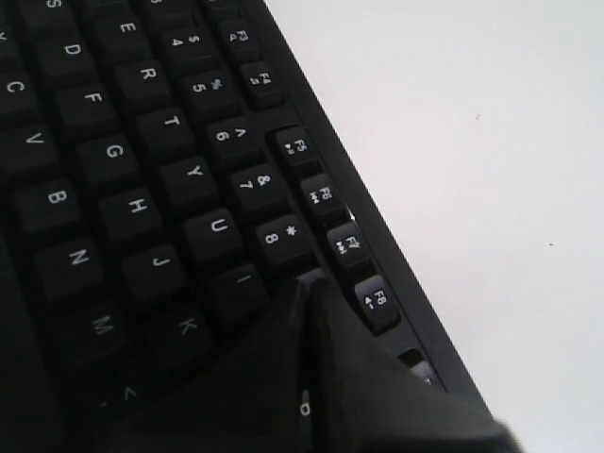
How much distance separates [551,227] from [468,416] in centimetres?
18.1

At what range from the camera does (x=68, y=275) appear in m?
0.123

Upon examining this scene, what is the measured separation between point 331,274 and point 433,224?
6.7 centimetres

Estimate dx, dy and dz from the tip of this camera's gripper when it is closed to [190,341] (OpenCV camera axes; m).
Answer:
(-0.031, 0.002, 0.004)

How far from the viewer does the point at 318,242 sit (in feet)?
0.489

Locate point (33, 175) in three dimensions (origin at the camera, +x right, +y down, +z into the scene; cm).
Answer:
(-7.4, -0.9, 13.0)

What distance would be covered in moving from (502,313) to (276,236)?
104 mm

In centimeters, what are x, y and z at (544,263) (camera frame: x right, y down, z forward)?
(10.5, 2.4, 20.3)

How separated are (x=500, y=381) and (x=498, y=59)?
162 millimetres

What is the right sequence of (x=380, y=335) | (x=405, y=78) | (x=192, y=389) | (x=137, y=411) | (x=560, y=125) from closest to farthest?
(x=192, y=389) < (x=137, y=411) < (x=380, y=335) < (x=405, y=78) < (x=560, y=125)

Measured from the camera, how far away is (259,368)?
0.074 m

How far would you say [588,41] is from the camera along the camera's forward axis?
28.0 cm

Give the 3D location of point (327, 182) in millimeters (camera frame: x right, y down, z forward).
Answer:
(9, -8, 156)

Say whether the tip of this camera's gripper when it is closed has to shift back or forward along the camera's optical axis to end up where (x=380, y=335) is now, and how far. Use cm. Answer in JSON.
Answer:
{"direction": "forward", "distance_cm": 2.3}

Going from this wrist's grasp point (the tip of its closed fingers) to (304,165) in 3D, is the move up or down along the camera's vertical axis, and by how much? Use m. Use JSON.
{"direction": "up", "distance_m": 0.048}

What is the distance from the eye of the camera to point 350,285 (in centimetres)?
14.4

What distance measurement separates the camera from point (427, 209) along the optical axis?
0.640ft

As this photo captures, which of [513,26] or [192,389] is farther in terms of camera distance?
[513,26]

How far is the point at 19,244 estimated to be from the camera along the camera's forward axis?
0.406 feet

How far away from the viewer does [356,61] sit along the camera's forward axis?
214 millimetres

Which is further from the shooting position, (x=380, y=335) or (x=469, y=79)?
(x=469, y=79)

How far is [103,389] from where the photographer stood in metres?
0.115

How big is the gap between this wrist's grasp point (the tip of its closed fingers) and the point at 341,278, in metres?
0.030

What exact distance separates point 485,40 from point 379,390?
233 mm

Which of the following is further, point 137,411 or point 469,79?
point 469,79

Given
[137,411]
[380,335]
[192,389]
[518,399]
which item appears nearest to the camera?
[192,389]

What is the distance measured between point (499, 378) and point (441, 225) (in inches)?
2.44
